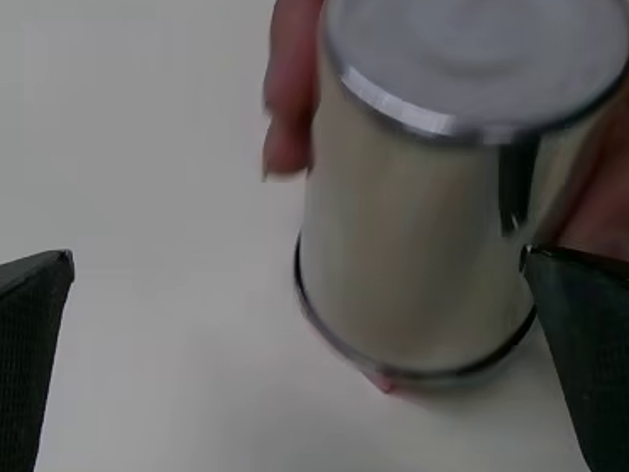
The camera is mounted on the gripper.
depth order the spot at pixel (300, 151) vs the spot at pixel (626, 16) - farther - the spot at pixel (300, 151)
the spot at pixel (548, 217) distance from viewpoint - 4.7 inches
the spot at pixel (0, 290) distance to camera - 2.9 inches
the spot at pixel (487, 154) z distance from camera - 4.1 inches
larger camera distance the spot at pixel (381, 386) or the spot at pixel (345, 31) - the spot at pixel (381, 386)
